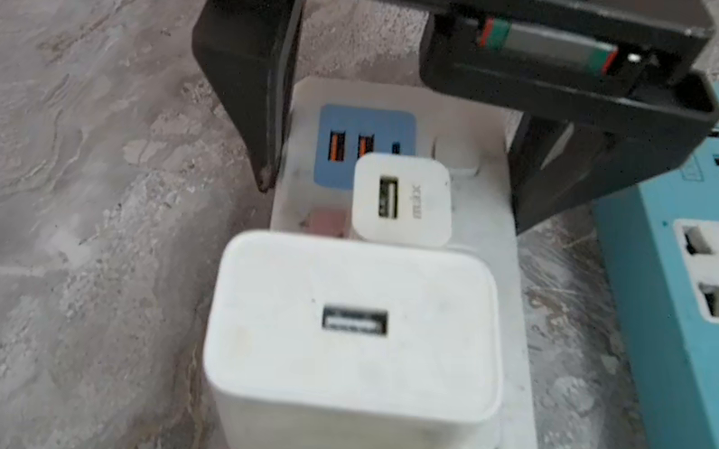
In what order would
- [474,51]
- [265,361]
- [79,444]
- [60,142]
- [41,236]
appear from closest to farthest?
1. [265,361]
2. [474,51]
3. [79,444]
4. [41,236]
5. [60,142]

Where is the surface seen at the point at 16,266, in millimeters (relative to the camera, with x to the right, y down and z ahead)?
(-121, 13, 206)

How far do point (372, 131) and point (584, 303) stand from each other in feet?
0.308

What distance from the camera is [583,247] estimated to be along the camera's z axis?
0.767ft

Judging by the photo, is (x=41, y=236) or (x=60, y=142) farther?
(x=60, y=142)

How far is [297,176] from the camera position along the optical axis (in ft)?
0.656

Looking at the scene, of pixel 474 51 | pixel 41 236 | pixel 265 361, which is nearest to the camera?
pixel 265 361

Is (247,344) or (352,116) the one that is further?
(352,116)

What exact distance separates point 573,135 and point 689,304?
0.202 ft

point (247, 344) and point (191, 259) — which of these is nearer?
point (247, 344)

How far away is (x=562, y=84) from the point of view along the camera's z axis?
5.59 inches

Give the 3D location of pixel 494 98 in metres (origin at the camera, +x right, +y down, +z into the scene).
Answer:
(0.032, -0.029, 0.147)

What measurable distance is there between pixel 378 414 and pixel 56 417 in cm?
12.5

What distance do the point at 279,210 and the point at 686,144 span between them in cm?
11.4

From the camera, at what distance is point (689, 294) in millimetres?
191

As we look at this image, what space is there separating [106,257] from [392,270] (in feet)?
0.438

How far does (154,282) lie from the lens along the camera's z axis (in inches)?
8.22

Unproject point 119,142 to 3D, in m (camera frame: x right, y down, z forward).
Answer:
(-0.097, -0.031, 0.236)

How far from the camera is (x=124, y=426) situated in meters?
0.184

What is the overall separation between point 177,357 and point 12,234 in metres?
0.077

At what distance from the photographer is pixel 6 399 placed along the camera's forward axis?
18.4 centimetres

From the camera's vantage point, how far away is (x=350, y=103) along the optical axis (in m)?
0.216

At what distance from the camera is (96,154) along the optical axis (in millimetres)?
233
